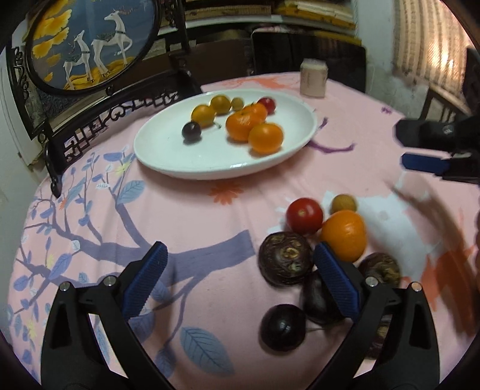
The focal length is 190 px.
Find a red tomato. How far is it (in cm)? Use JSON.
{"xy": [304, 215], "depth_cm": 12.5}
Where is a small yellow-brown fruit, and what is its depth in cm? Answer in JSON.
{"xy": [343, 204], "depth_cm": 13.7}
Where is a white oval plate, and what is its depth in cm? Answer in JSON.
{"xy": [180, 162], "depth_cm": 21.3}
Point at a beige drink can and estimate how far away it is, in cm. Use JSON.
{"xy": [313, 77], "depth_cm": 32.8}
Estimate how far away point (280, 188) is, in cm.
17.8
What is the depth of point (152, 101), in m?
0.346
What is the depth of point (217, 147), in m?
0.229
